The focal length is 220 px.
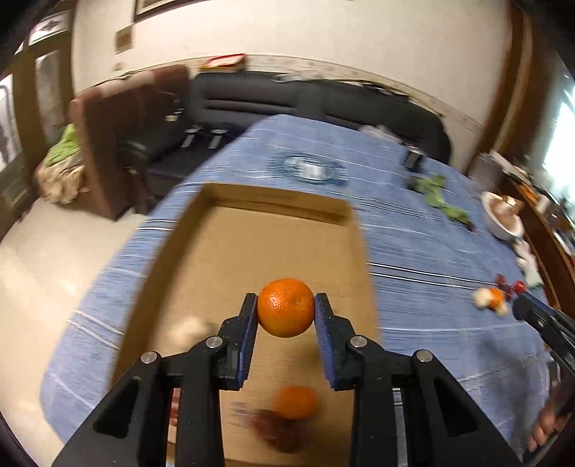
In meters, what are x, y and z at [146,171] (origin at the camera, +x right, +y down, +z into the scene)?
(-0.787, -0.394, 1.021)

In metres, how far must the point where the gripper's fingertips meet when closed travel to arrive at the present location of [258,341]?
0.08

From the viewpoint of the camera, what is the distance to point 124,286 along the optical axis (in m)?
0.19

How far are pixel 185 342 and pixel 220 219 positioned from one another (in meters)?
0.17

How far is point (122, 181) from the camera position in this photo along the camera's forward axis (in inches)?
45.39

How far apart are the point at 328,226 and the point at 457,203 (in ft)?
1.33

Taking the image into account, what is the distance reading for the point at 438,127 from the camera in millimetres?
1013

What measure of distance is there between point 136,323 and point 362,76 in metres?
1.65

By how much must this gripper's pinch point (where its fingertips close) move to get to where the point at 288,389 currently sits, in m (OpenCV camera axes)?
(0.002, 0.074, 0.006)

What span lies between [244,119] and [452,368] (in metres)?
1.45

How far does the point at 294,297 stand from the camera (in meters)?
0.11

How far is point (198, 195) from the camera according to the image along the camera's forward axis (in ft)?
0.87

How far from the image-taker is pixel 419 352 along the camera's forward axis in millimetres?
65

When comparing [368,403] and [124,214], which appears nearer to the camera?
[368,403]

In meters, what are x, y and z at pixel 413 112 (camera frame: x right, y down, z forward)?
(0.791, -0.807, 1.034)

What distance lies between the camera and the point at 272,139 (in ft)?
1.57

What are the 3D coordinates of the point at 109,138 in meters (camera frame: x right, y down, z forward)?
(-1.059, -0.619, 0.889)

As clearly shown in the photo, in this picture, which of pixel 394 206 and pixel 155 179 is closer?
pixel 394 206

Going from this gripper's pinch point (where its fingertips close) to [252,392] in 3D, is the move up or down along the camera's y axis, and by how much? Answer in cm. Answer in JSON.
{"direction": "down", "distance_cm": 8.8}

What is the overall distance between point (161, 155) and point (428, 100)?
70.07 inches

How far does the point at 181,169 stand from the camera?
100.8 cm

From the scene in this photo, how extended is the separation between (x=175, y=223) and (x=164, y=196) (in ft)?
3.56

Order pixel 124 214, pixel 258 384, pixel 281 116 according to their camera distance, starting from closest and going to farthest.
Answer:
pixel 258 384 < pixel 281 116 < pixel 124 214

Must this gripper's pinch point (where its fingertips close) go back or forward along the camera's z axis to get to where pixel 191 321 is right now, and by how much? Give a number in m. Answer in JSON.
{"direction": "forward", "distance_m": 0.027}

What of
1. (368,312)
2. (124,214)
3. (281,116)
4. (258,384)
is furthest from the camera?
(124,214)

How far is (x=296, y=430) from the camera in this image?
0.12 meters

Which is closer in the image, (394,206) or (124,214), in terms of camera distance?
(394,206)
